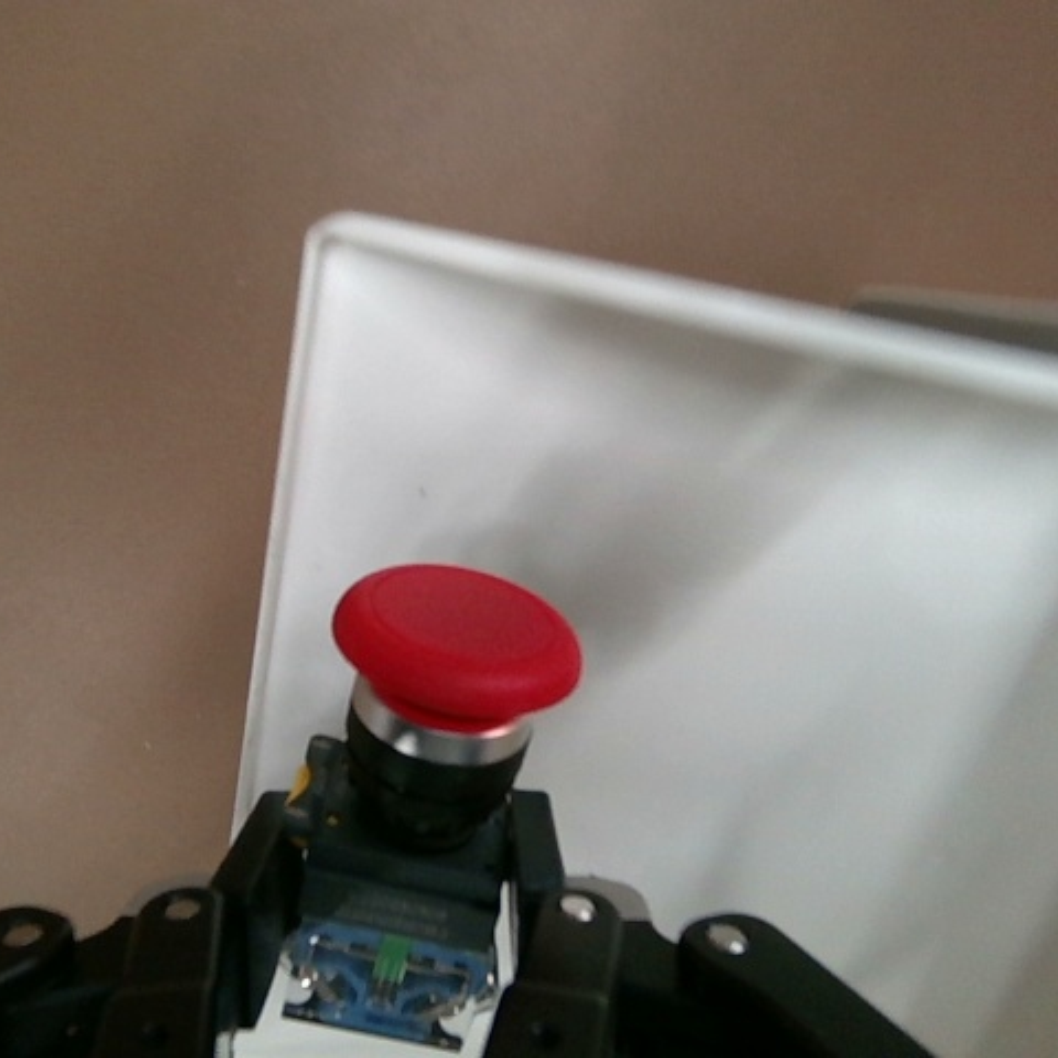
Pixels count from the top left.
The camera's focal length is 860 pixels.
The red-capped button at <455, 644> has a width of 3.7 centimetres.
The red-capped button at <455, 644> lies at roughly 12.5 centimetres from the camera.
